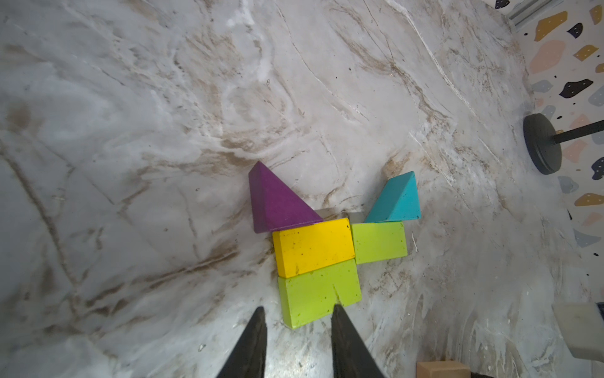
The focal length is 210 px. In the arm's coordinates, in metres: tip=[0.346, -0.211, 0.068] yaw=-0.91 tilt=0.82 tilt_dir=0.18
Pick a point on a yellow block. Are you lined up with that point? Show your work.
Yellow block: at (317, 246)
Spot straight below the gripper: (261, 294)
Error right in the picture ≈ 0.036 m
Error up in the picture ≈ 0.029 m
Picture right, in the arm's axes = (cos(yaw), sin(yaw)) = (cos(-0.91), sin(-0.91)) = (0.614, -0.790)
Picture up, in the arm's axes = (-sin(yaw), cos(yaw)) = (0.790, 0.614)
Move = error right · picture right + error up · picture up = 0.036 · (0.614, -0.790) + 0.029 · (0.790, 0.614) = (0.045, -0.011) m
Goal = tip + move = (0.346, -0.211) + (0.045, -0.011) = (0.391, -0.222) m
Distance to move = √(0.045² + (-0.011)²) = 0.046 m
Lined up (within 0.02 m)? 0.046 ≥ 0.02, so no
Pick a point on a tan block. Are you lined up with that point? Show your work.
Tan block: at (456, 366)
Spot straight below the gripper: (261, 294)
Error right in the picture ≈ 0.186 m
Error up in the picture ≈ -0.071 m
Picture right, in the arm's axes = (cos(yaw), sin(yaw)) = (cos(-0.91), sin(-0.91)) = (0.614, -0.790)
Picture up, in the arm's axes = (-sin(yaw), cos(yaw)) = (0.790, 0.614)
Move = error right · picture right + error up · picture up = 0.186 · (0.614, -0.790) + (-0.071) · (0.790, 0.614) = (0.058, -0.191) m
Goal = tip + move = (0.346, -0.211) + (0.058, -0.191) = (0.404, -0.402) m
Distance to move = √(0.058² + (-0.191)²) = 0.200 m
Lined up (within 0.02 m)? 0.200 ≥ 0.02, so no
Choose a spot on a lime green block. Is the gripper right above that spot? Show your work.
Lime green block: at (311, 292)
Spot straight below the gripper: (261, 294)
Error right in the picture ≈ 0.031 m
Error up in the picture ≈ 0.001 m
Picture right, in the arm's axes = (cos(yaw), sin(yaw)) = (cos(-0.91), sin(-0.91)) = (0.614, -0.790)
Picture up, in the arm's axes = (-sin(yaw), cos(yaw)) = (0.790, 0.614)
Move = error right · picture right + error up · picture up = 0.031 · (0.614, -0.790) + 0.001 · (0.790, 0.614) = (0.020, -0.024) m
Goal = tip + move = (0.346, -0.211) + (0.020, -0.024) = (0.366, -0.235) m
Distance to move = √(0.020² + (-0.024)²) = 0.031 m
Lined up (within 0.02 m)? 0.031 ≥ 0.02, so no
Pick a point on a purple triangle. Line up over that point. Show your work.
Purple triangle: at (280, 210)
Spot straight below the gripper: (261, 294)
Error right in the picture ≈ 0.000 m
Error up in the picture ≈ 0.049 m
Picture right, in the arm's axes = (cos(yaw), sin(yaw)) = (cos(-0.91), sin(-0.91)) = (0.614, -0.790)
Picture up, in the arm's axes = (-sin(yaw), cos(yaw)) = (0.790, 0.614)
Move = error right · picture right + error up · picture up = 0.000 · (0.614, -0.790) + 0.049 · (0.790, 0.614) = (0.039, 0.030) m
Goal = tip + move = (0.346, -0.211) + (0.039, 0.030) = (0.385, -0.181) m
Distance to move = √(0.039² + 0.030²) = 0.049 m
Lined up before moving (within 0.02 m)? 0.049 ≥ 0.02, so no
